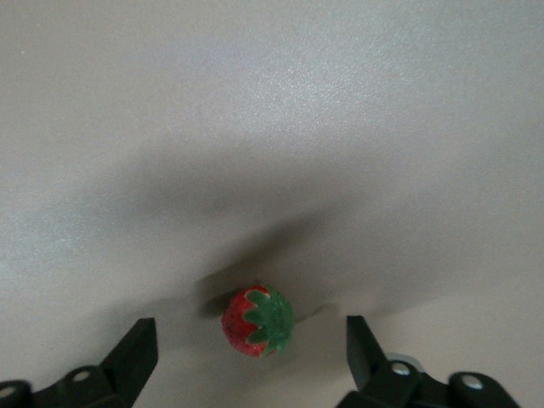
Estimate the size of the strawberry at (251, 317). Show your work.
Physical size ≈ 3.1 cm
Opposite edges: (228, 305), (291, 337)
Apparent size = √((291 − 228)² + (337 − 305)²) = 71 px
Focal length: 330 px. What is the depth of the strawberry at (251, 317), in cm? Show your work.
Distance = focal length × physical size ÷ apparent size = 330 × 3.1 ÷ 71 = 14.4 cm
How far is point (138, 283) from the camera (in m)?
0.164
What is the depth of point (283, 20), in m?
0.141
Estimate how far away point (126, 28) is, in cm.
14.1
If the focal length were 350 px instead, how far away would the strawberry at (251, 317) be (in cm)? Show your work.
Distance = focal length × physical size ÷ apparent size = 350 × 3.1 ÷ 71 = 15.3 cm
